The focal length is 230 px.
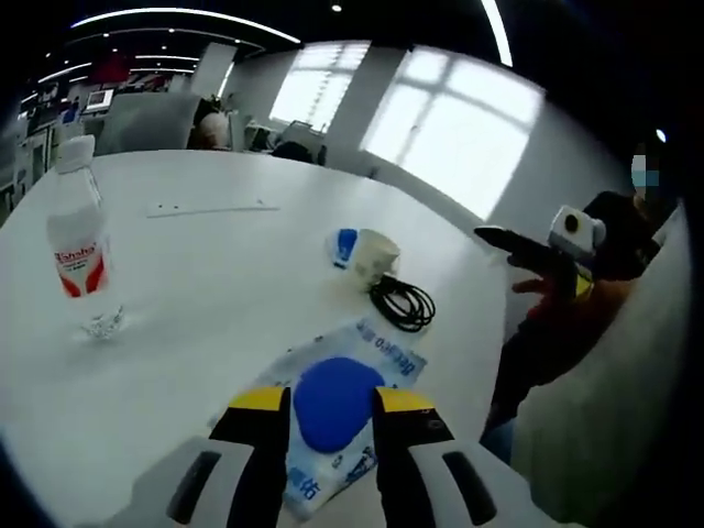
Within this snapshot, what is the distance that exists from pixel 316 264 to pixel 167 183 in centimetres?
40.1

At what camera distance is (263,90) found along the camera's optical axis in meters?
3.41

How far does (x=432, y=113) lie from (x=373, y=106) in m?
0.77

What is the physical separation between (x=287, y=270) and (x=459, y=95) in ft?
8.80

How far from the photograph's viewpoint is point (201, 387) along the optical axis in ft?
0.52

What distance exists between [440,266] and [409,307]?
0.833ft

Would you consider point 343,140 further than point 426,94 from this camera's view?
Yes

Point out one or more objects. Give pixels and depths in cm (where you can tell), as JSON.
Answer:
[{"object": "water bottle", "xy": [79, 248]}, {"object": "table", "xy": [210, 275], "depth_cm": 25.9}, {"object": "coiled black cable", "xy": [403, 305]}, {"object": "flat wipes packet", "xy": [311, 481]}]

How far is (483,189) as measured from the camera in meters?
1.87

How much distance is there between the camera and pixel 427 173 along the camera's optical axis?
2223 mm

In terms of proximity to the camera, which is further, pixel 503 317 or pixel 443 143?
pixel 443 143

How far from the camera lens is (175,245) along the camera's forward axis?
26.8 centimetres

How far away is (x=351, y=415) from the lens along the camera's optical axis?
19.0cm

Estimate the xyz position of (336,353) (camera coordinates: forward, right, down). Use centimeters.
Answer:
(24.4, -0.9, 8.6)

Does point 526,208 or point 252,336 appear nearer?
point 252,336

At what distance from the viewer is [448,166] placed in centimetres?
205.0

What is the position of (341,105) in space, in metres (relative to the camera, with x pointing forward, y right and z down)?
(2.602, -0.033, -2.322)

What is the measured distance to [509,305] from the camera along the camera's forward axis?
1.56 meters
